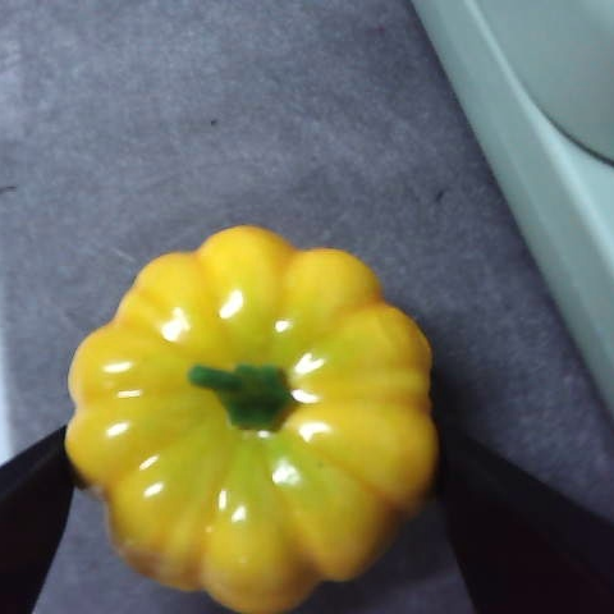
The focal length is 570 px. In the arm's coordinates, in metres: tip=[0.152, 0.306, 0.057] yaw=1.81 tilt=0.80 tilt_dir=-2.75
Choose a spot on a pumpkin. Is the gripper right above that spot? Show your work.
Pumpkin: pixel (255, 409)
Going straight down, the gripper lands at: (256, 443)
Error right in the picture ≈ 0.002 m
Error up in the picture ≈ 0.001 m
Picture right, in the arm's axes = (cos(yaw), sin(yaw)) = (cos(1.81), sin(1.81)) = (-0.237, 0.972)
Picture up, in the arm's axes = (-sin(yaw), cos(yaw)) = (-0.972, -0.237)
Move = error right × picture right + error up × picture up = 0.002 × (-0.237, 0.972) + 0.001 × (-0.972, -0.237) = (-0.001, 0.002) m
Target = tip + move = (0.152, 0.306) + (-0.001, 0.002) = (0.151, 0.308) m
Length of the move = √((-0.001)² + 0.002²) = 0.002 m
Lined up (within 0.02 m)? 0.002 < 0.02, so yes
